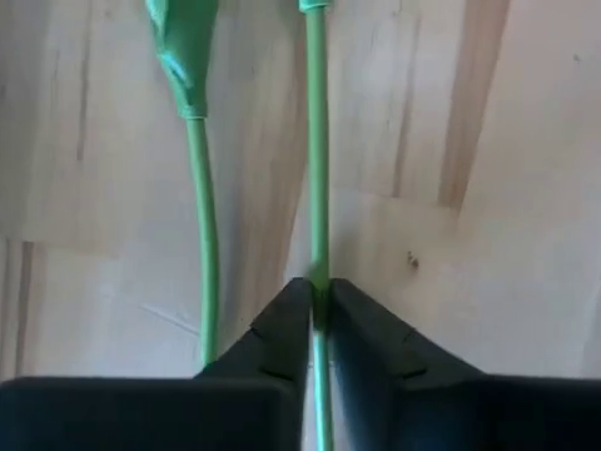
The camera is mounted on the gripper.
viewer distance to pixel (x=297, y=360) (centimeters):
6
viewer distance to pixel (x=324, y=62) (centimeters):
9
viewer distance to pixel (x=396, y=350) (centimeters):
7
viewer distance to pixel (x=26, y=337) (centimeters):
9
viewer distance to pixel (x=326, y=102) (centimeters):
9
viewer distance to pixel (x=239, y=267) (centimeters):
10
